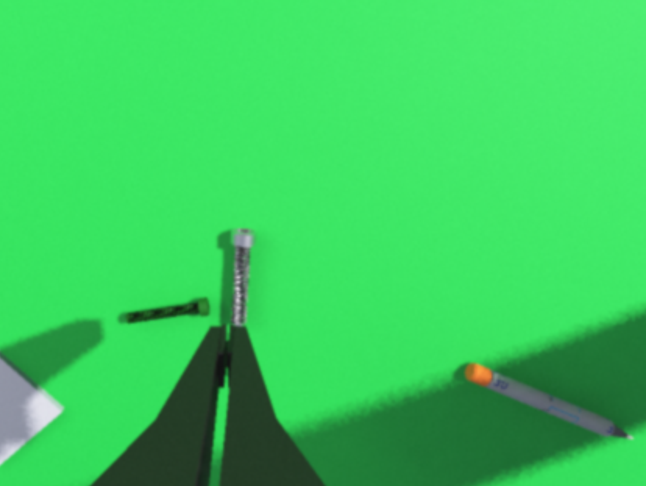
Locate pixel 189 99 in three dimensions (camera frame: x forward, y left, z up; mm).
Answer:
(209, 61, 66)

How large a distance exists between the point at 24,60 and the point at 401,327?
22.2cm

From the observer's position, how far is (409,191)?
23.7 cm

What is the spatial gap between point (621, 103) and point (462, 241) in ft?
0.313

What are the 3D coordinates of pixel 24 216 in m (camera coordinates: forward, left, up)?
(0.212, 0.143, 0.012)

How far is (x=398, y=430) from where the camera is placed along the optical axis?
0.275 meters

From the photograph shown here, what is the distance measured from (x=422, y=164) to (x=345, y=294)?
7.4 cm

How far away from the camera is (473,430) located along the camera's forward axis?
0.923ft

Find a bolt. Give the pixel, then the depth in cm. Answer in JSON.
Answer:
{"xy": [241, 272], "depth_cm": 22.6}

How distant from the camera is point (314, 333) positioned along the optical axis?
0.251 m

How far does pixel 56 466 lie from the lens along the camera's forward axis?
25.2 cm

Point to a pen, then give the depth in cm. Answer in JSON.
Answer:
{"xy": [543, 400], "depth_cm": 27.1}

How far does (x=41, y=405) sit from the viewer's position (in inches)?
9.31

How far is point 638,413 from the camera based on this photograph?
292 mm

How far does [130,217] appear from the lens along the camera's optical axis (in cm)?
22.0
